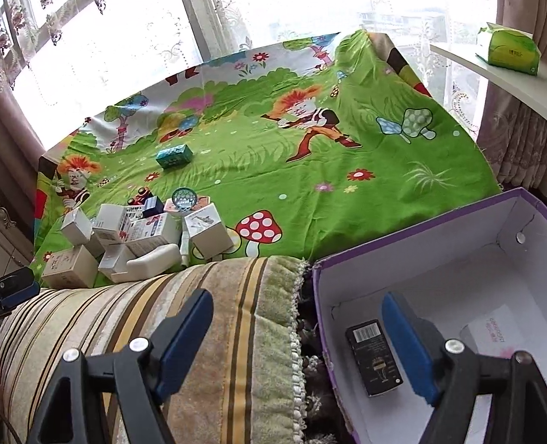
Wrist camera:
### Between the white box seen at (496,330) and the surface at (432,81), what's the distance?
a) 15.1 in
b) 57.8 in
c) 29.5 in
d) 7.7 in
c) 29.5 in

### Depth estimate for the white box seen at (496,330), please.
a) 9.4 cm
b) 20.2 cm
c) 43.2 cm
b) 20.2 cm

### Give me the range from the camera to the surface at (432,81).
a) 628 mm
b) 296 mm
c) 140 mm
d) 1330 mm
a) 628 mm

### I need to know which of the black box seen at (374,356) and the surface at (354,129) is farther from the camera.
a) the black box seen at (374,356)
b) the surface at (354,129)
b) the surface at (354,129)

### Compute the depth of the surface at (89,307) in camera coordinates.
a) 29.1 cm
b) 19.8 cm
b) 19.8 cm

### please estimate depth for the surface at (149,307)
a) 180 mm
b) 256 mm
a) 180 mm

